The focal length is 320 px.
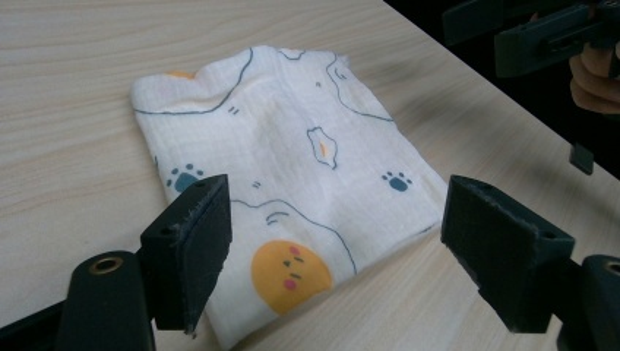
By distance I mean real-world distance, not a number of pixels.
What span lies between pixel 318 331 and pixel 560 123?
0.38 m

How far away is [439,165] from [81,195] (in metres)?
0.22

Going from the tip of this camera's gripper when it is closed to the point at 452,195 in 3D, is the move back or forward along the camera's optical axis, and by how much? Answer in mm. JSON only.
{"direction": "back", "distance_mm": 19}

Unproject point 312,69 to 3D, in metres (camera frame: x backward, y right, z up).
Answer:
(-0.219, 0.001, 0.073)

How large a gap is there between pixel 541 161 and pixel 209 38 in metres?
0.31

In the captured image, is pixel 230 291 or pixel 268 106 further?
pixel 268 106

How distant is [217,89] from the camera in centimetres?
17.6

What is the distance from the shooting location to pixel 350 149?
19.3 cm

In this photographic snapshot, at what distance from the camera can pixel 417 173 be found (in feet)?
0.64

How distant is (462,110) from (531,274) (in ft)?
0.87

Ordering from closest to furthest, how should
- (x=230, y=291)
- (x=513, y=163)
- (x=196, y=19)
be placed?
(x=230, y=291) < (x=196, y=19) < (x=513, y=163)

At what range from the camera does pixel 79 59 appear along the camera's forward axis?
18.3 cm

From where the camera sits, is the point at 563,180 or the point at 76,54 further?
the point at 563,180

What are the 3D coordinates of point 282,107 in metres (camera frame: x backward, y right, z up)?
(-0.181, -0.016, 0.039)

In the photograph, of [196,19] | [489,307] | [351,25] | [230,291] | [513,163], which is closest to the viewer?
[230,291]

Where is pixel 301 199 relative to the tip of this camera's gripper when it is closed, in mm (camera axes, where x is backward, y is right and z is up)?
(-44, -14, -4)

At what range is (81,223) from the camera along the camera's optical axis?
131mm

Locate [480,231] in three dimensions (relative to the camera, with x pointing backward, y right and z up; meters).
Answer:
(-0.082, 0.044, -0.015)

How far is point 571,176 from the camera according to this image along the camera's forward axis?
0.954ft

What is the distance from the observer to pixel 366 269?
0.531 ft

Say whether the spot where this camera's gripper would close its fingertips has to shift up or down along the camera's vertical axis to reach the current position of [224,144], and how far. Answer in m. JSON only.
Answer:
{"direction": "up", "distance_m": 0.024}

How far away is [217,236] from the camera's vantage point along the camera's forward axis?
0.09 metres

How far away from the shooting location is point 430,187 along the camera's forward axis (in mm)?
190

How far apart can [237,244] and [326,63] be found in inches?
5.85

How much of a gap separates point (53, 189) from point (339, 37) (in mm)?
260

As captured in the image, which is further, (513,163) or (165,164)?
(513,163)

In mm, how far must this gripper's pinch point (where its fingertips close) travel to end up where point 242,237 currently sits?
49
